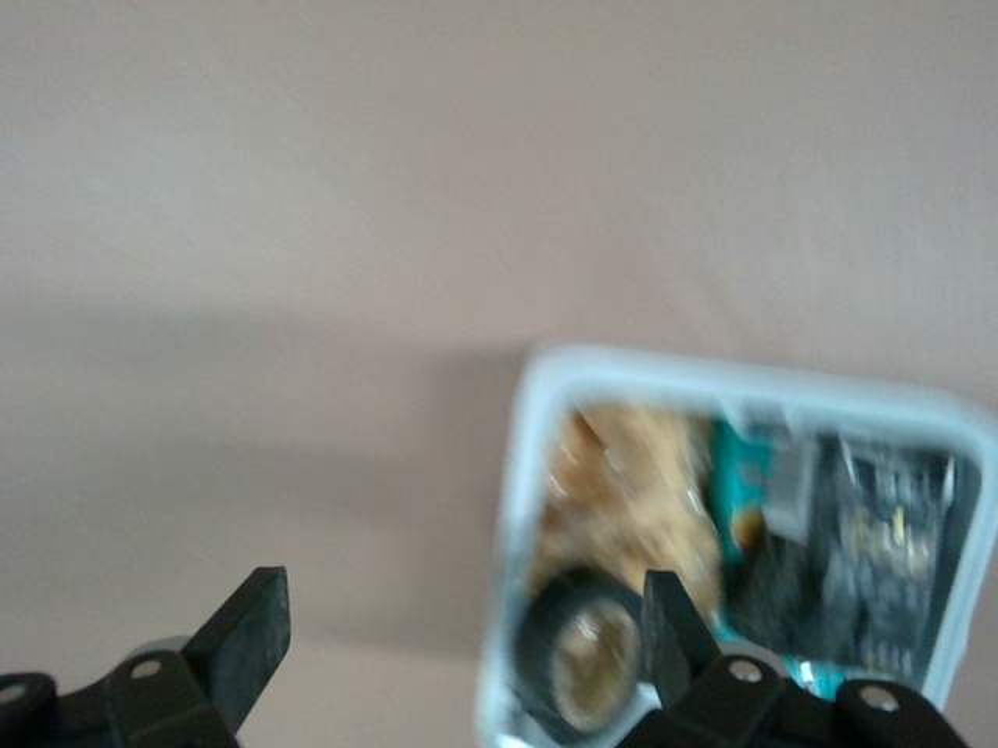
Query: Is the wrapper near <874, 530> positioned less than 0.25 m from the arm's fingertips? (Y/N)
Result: Y
